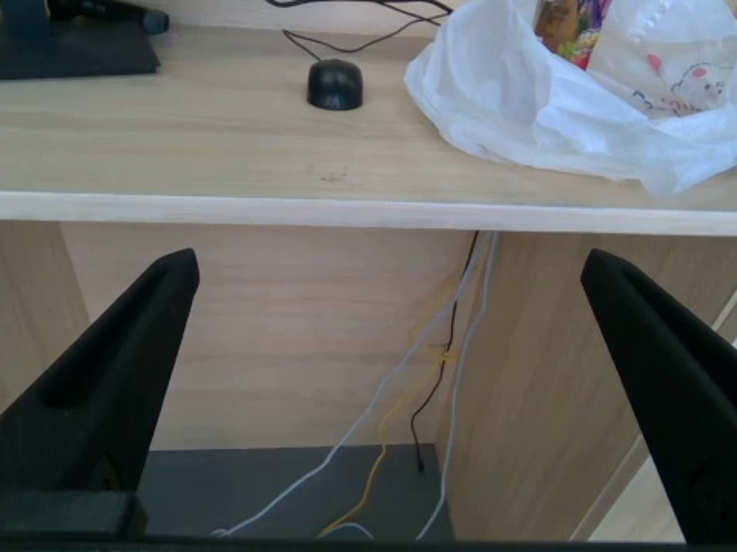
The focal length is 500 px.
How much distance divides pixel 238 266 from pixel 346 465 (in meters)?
0.567

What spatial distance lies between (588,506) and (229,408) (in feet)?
2.600

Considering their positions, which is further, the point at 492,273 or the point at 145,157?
the point at 492,273

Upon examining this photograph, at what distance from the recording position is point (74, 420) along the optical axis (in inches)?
2.90

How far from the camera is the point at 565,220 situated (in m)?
0.336

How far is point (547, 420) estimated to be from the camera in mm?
697

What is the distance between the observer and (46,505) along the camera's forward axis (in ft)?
0.199

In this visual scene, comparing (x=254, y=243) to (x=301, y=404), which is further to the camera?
(x=301, y=404)

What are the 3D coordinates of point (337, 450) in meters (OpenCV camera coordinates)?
(-0.076, 0.418, 1.179)

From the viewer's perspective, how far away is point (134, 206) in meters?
0.297

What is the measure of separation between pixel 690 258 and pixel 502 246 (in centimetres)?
38.0

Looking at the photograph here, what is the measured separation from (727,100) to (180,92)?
435mm

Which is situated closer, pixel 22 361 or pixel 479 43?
pixel 479 43

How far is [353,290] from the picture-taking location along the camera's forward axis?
938 mm

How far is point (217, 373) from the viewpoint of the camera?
1059mm

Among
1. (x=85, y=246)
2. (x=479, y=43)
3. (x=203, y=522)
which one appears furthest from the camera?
(x=203, y=522)

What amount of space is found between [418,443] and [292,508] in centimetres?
32.7

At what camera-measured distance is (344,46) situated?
617 millimetres

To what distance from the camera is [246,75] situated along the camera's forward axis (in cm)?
50.1

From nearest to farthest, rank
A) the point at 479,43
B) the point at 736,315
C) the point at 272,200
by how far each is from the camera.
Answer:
the point at 272,200, the point at 479,43, the point at 736,315

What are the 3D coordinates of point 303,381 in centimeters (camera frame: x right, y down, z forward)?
(-14.4, 23.4, 108.8)

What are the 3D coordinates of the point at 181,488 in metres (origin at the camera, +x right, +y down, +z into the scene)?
(-0.424, 0.485, 1.109)

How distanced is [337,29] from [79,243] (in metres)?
0.537
